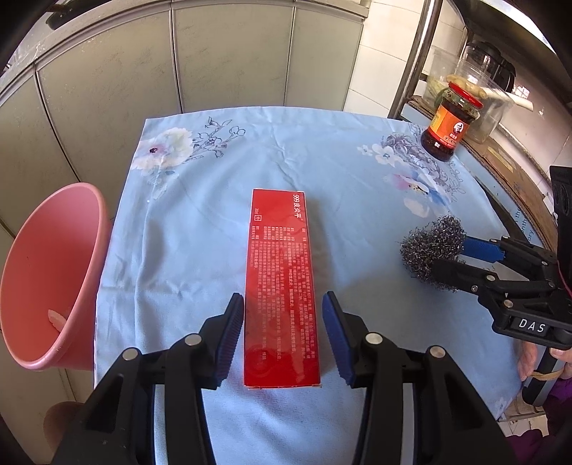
Quick check: the long red carton wider than 0.64 in? Return a boolean.
true
Who's farther from the camera here, the blue floral cloth or the long red carton?
the blue floral cloth
